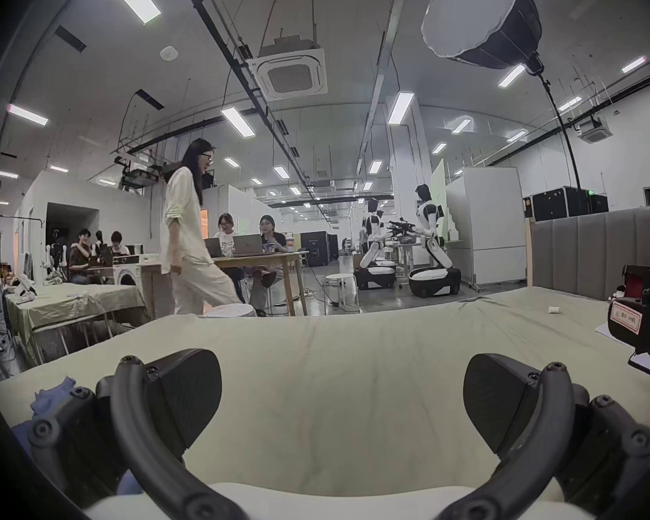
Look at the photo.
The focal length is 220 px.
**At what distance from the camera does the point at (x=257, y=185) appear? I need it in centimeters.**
874.9 centimeters

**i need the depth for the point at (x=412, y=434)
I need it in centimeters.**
25.9 centimeters

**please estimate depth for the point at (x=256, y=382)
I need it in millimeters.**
455 millimeters

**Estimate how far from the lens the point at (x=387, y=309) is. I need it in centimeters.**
246.5 centimeters

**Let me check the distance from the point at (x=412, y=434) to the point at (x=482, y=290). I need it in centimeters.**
306.5 centimeters

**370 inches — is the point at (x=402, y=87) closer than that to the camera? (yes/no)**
yes

